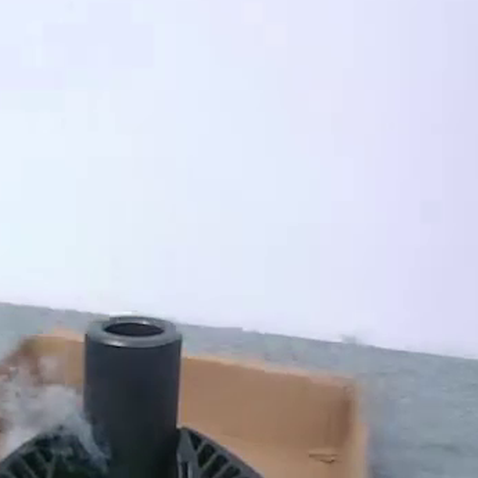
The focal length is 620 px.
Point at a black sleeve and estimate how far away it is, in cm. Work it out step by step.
Location: (133, 402)
Opposite edges: (85, 416), (178, 416)
Apparent size = 178 - 85 = 93 px
Physical size ≈ 1.7 cm
Depth = focal length · physical size / apparent size = 620 · 1.7 / 93 = 11.3 cm
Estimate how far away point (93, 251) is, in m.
0.415
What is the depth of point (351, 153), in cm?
34.4
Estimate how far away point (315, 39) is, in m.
0.324
